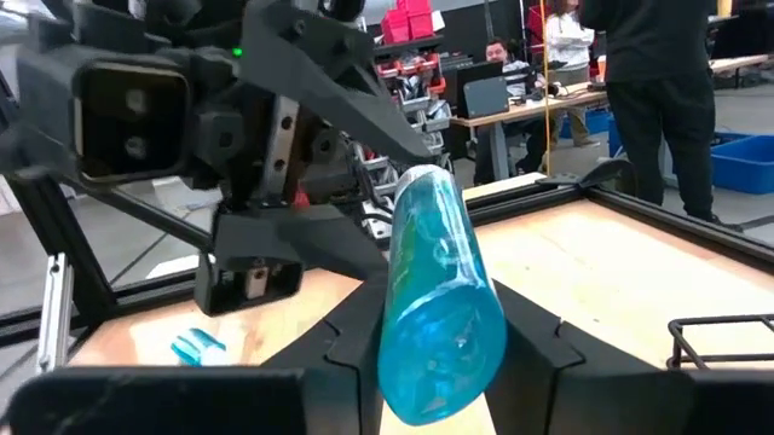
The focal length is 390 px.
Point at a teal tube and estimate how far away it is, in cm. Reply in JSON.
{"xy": [438, 290], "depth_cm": 7.2}
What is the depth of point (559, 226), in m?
0.531
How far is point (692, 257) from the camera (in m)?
0.401
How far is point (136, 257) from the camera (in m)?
3.073
